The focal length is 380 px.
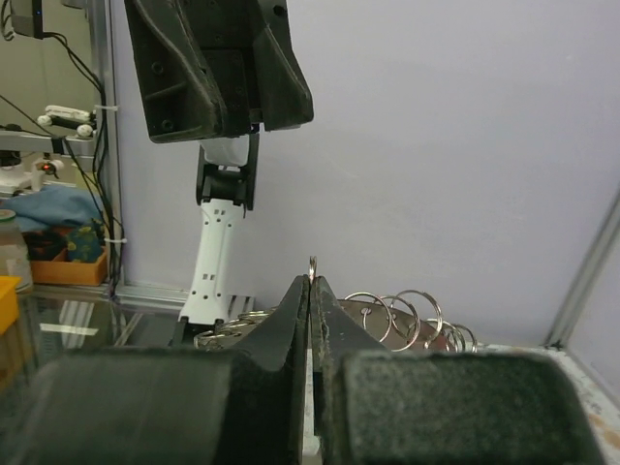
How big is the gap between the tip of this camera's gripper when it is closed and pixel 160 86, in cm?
14.0

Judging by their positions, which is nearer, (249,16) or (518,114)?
(249,16)

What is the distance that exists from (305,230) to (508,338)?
57.1 cm

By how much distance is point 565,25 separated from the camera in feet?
2.123

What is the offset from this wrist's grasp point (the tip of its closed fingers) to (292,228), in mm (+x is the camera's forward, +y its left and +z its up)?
(642, 44, 37)

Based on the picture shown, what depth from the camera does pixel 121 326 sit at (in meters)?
0.710

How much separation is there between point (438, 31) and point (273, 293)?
0.604 m

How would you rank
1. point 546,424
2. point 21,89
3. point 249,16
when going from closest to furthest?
1. point 546,424
2. point 249,16
3. point 21,89

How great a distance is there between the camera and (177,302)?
79.8 cm

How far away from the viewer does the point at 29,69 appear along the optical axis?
2.037 meters

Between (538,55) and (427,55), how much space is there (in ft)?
0.648

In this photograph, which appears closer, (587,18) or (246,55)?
(246,55)

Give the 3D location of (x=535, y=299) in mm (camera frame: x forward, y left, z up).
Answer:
(876, -517, -147)

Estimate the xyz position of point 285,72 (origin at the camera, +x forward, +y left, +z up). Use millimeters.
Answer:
(181, 13, 79)

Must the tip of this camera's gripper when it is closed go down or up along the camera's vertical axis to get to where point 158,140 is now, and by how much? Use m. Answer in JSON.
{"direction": "up", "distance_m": 0.072}

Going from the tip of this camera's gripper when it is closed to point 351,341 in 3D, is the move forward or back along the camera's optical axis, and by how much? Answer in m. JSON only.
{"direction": "back", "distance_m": 0.065}

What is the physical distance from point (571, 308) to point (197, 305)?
32.73 inches

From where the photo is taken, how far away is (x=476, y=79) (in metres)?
0.681

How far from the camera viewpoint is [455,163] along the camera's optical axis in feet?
2.437

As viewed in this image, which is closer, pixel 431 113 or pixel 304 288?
pixel 304 288

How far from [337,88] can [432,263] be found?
42.0cm

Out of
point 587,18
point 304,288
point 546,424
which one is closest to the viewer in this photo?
point 546,424

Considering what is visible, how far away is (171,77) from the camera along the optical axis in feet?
0.660

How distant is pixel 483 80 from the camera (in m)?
0.681

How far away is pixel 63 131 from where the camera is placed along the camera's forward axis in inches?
66.94

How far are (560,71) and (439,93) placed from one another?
21.9cm

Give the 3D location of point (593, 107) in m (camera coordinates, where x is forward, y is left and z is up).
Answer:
(0.702, -0.525, 0.243)
